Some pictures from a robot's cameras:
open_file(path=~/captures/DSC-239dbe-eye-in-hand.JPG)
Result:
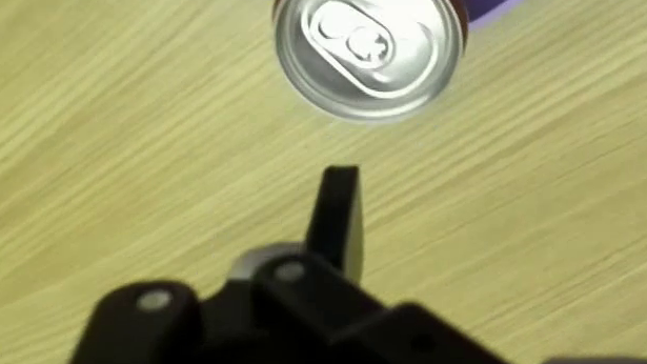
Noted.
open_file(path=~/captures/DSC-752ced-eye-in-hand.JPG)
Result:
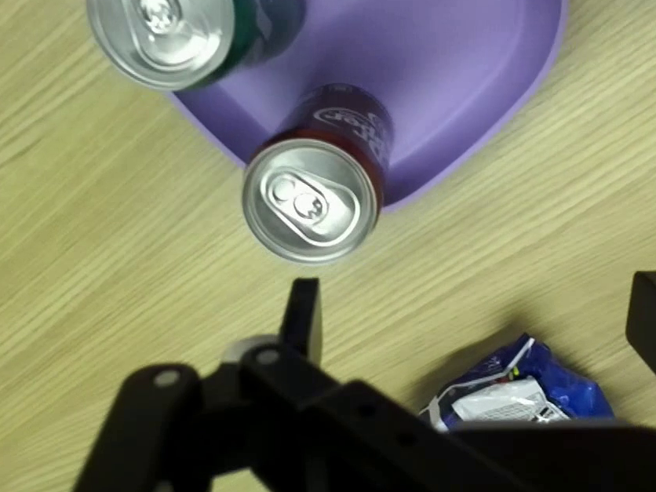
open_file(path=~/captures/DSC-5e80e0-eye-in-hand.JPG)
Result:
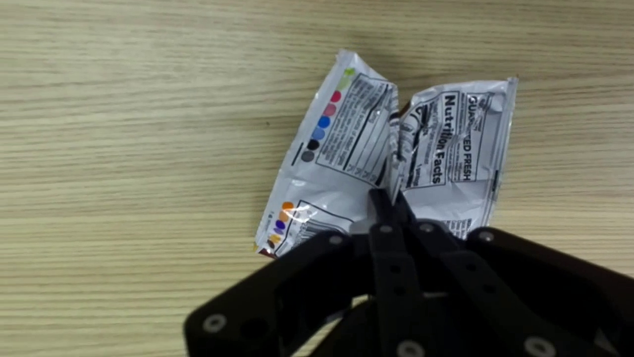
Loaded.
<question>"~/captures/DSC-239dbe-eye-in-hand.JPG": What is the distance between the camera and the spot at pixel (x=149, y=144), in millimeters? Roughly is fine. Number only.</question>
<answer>379</answer>
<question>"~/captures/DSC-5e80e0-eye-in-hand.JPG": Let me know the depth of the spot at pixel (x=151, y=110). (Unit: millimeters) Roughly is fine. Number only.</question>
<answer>186</answer>
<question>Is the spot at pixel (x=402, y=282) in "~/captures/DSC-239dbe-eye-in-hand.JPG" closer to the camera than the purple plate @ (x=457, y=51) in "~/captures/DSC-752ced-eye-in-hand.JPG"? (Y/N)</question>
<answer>N</answer>
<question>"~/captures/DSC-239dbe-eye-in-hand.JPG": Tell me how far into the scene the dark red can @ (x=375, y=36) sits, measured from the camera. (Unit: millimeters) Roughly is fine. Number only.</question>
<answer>212</answer>
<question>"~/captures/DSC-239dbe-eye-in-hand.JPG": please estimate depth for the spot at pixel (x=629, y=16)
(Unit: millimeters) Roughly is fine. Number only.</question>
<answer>308</answer>
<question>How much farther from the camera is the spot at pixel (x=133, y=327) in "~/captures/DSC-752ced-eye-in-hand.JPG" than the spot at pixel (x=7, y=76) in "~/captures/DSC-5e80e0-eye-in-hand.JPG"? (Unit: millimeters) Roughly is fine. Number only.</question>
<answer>221</answer>
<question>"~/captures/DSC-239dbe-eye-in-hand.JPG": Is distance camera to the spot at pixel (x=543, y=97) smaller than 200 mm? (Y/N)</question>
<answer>N</answer>
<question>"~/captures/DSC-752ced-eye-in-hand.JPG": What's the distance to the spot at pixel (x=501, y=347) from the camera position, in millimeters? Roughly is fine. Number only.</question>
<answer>348</answer>
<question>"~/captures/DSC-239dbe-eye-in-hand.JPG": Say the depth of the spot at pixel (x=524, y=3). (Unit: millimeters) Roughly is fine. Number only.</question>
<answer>311</answer>
